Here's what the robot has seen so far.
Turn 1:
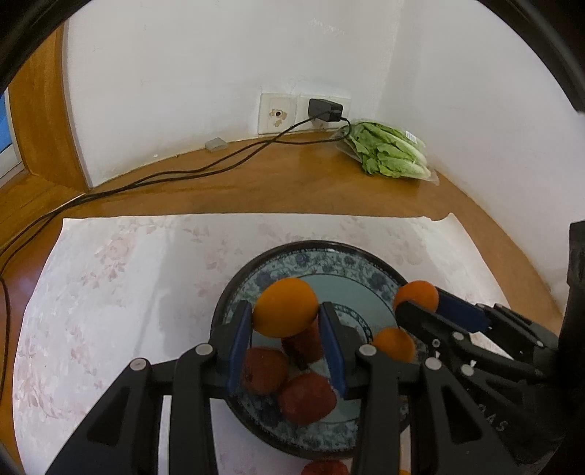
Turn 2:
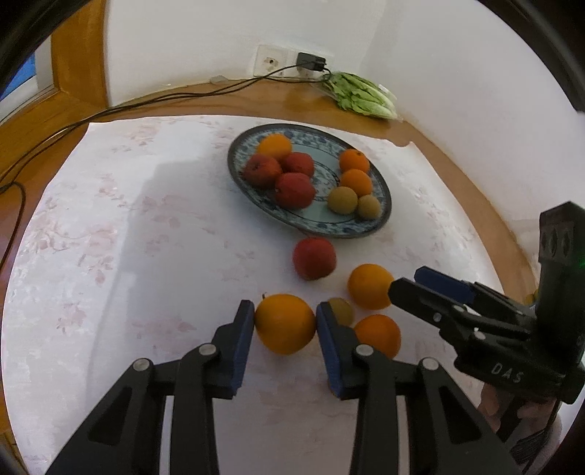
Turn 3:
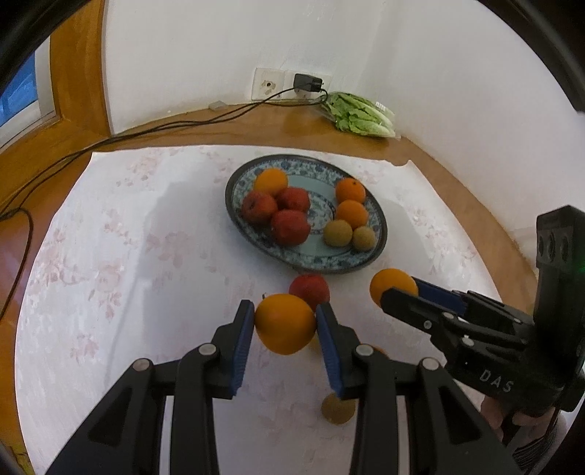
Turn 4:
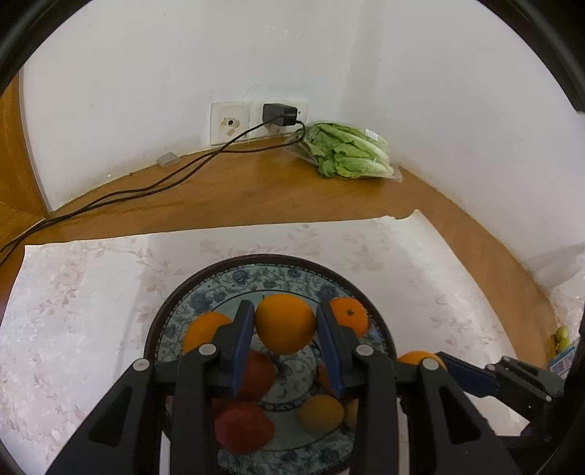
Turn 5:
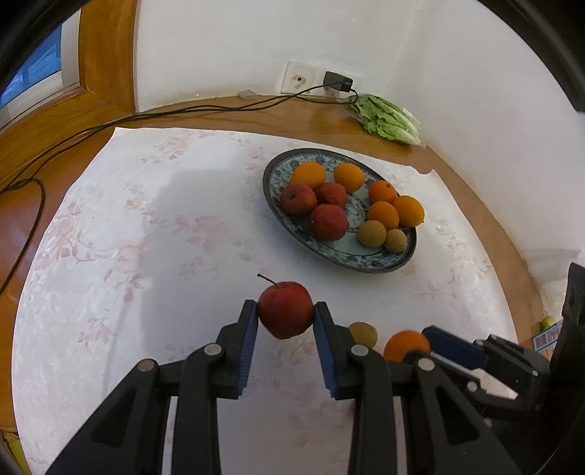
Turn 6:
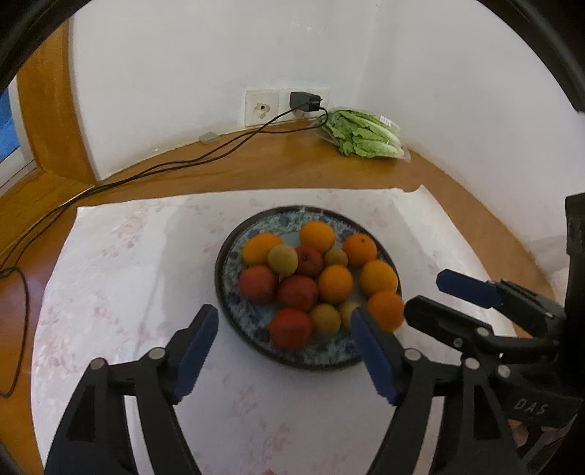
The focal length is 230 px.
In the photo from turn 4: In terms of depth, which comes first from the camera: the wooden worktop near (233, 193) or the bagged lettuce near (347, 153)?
the wooden worktop
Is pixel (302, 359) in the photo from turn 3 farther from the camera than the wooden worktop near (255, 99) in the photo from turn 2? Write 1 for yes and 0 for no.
0
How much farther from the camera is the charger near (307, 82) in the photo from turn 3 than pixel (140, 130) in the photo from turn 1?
6.7 inches
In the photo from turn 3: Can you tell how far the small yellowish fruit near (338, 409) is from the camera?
4.5 inches
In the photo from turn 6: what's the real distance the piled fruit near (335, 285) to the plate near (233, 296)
3.3 inches
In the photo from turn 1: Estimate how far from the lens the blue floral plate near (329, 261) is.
7.7 inches
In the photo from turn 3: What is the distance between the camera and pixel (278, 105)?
18.7 inches
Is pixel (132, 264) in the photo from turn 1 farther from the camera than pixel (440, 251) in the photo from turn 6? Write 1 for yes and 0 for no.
0
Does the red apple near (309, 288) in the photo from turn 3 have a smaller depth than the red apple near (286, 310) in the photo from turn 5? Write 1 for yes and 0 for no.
0
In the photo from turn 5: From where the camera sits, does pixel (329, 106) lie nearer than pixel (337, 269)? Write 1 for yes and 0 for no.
0
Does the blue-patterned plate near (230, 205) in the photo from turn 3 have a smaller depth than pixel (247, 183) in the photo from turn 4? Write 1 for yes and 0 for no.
1
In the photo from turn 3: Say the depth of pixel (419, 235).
10.3 inches
